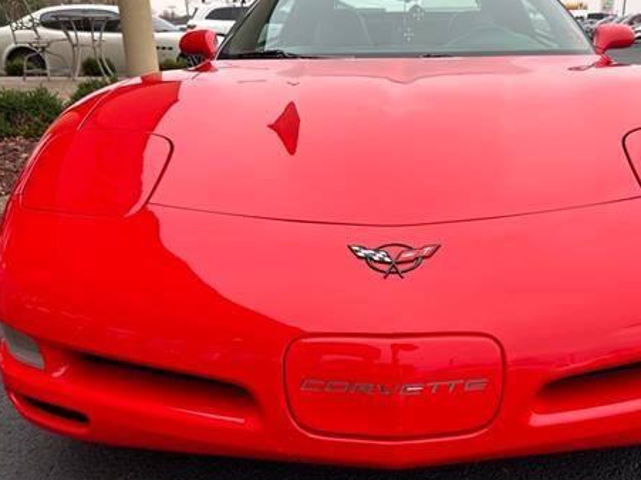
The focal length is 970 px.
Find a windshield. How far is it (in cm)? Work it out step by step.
Location: (407, 16)
Edges: (230, 33), (569, 16)
Apparent size = sqrt((569 - 230)**2 + (33 - 16)**2) = 339 px
Real size ~ 124.2 cm
Distance from the camera = focal length * real size / apparent size = 970 * 124.2 / 339 = 355.4 cm
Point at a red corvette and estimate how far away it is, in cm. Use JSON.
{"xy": [400, 237], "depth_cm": 212.5}
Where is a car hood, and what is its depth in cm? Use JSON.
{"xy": [400, 137], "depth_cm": 239.7}
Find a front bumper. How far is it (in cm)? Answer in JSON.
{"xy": [525, 301], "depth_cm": 205.1}
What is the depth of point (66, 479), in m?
2.578
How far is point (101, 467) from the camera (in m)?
2.608
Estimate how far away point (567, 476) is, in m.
2.528
